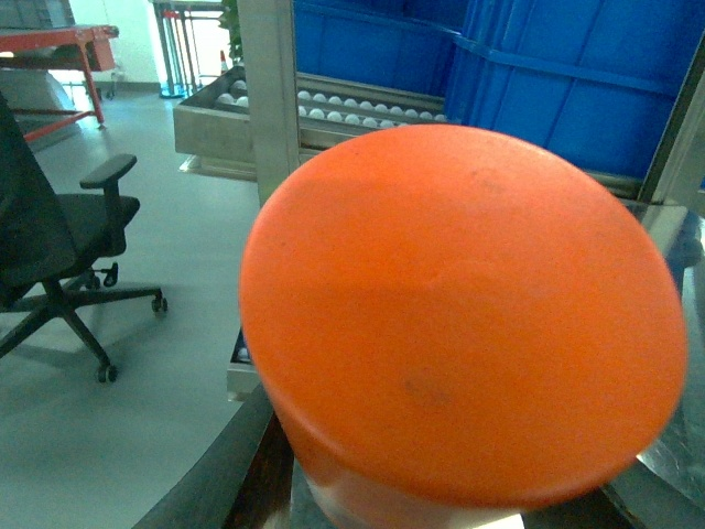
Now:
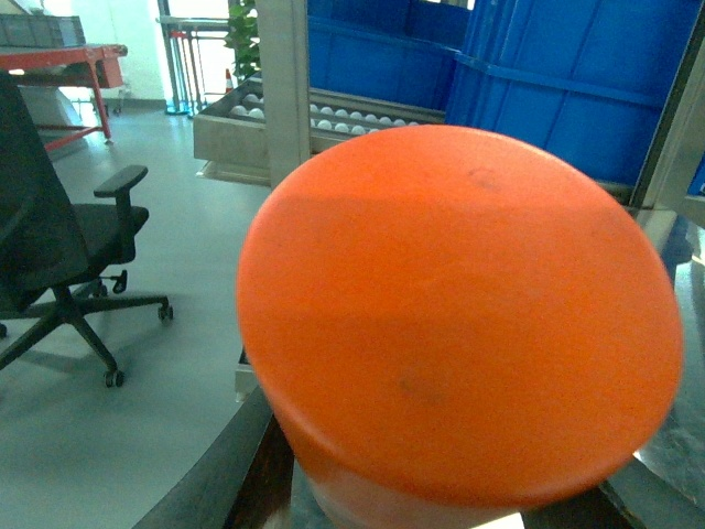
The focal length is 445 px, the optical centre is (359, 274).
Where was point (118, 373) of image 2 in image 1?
[111, 368]
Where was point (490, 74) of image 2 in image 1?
[492, 60]
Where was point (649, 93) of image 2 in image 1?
[661, 80]
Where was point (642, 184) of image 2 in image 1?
[652, 178]
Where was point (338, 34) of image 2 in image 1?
[331, 16]
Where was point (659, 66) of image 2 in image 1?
[673, 51]
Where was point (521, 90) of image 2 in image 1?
[524, 78]
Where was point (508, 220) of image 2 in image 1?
moved
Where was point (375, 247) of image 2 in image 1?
moved
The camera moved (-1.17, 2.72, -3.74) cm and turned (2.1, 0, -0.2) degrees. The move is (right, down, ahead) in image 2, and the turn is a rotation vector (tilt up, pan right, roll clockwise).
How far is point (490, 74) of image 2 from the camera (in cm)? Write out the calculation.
Same point in image 1: (492, 60)
Lens distortion: small
Without the rotation = (492, 60) rotated by (-2.1, 0, 0.2) degrees = (490, 80)
Shift in y = 80 - 74 = 6 px, too small to triangulate
Depth by eye ≈ 73.0 cm
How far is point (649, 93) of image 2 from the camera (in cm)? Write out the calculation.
Same point in image 1: (661, 80)
Lens distortion: small
Without the rotation = (661, 80) rotated by (-2.1, 0, 0.2) degrees = (657, 100)
Shift in x = 657 - 649 = 8 px, too small to triangulate
Depth by eye ≈ 73.9 cm
